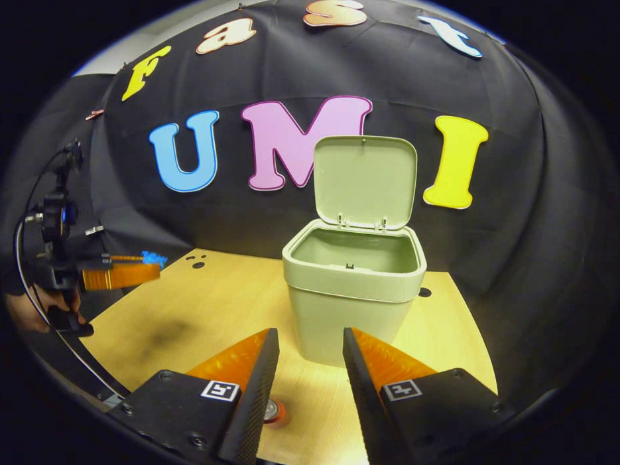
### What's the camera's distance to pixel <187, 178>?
The distance from the camera to pixel <187, 178> is 61.6 centimeters.

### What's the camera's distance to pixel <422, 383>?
The distance from the camera to pixel <422, 383> is 5.7 centimeters.

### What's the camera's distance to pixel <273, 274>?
The distance from the camera to pixel <273, 274> is 72.0 centimeters.

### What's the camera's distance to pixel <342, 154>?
The distance from the camera to pixel <342, 154> is 36.9 centimeters.

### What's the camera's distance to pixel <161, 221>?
The distance from the camera to pixel <161, 221> is 80.3 centimeters.

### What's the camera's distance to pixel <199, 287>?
The distance from the camera to pixel <199, 287> is 63.9 centimeters.

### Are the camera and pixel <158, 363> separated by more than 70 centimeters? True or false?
false

